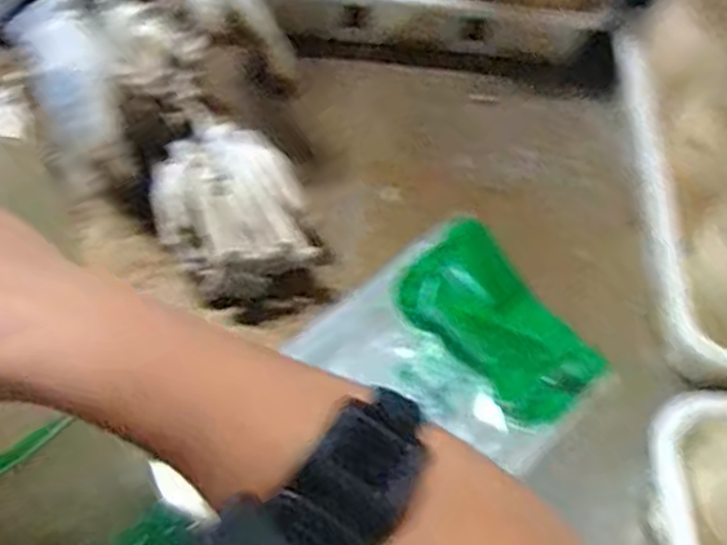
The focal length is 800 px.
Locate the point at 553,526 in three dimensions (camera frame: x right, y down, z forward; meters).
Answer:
(0.068, 0.091, 0.288)

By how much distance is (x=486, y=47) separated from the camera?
97.2cm

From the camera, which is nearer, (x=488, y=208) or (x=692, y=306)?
(x=692, y=306)

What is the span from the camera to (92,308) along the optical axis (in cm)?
27.7

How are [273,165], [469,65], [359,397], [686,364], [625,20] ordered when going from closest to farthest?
[359,397] < [686,364] < [273,165] < [625,20] < [469,65]

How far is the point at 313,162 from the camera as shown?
86.9cm

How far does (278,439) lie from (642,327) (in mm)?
553

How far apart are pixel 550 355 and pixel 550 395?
36mm

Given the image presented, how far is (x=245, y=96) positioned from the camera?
2.924ft

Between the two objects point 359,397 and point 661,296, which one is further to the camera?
point 661,296

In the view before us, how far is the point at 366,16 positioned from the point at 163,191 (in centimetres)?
34.6

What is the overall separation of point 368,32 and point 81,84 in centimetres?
36.5

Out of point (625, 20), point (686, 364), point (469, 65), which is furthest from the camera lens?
point (469, 65)

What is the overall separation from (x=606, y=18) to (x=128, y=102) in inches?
20.89

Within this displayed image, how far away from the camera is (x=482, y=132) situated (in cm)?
93.2

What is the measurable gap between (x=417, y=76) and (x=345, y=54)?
9.0cm

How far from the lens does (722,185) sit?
0.689m

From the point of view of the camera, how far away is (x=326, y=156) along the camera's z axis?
87.5cm

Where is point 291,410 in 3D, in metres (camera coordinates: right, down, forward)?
(-0.025, 0.047, 0.272)

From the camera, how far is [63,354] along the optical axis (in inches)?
10.44

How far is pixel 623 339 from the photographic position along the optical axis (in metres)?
0.738

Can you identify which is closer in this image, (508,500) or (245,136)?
(508,500)

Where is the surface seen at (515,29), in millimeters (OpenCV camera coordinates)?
(181, -289, 954)
